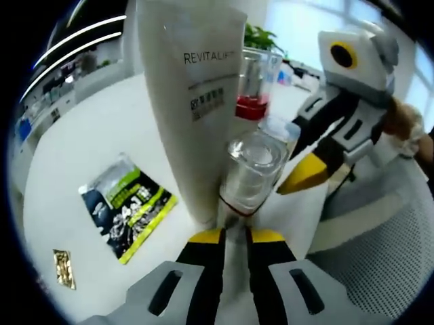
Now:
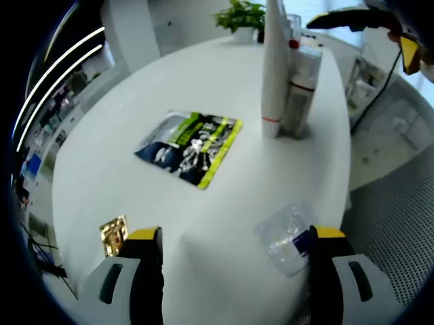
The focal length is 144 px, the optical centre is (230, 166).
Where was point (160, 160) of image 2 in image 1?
[97, 214]
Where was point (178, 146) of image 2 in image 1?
[111, 207]
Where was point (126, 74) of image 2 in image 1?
[129, 73]
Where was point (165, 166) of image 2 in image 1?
[99, 225]
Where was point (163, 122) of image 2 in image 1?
[112, 166]
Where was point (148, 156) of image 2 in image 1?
[90, 205]
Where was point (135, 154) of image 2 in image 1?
[82, 195]
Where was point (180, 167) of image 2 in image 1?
[109, 232]
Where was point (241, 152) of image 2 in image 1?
[162, 239]
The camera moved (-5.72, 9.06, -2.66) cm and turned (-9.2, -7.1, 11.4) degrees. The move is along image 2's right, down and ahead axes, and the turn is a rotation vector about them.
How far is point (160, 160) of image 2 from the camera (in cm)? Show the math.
Match in image 1: (97, 214)
Lens distortion: too large to triangulate
Depth ≈ 19.0 cm
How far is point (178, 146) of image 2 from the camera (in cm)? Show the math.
Match in image 1: (111, 207)
Lens distortion: too large to triangulate
Depth ≈ 19.7 cm
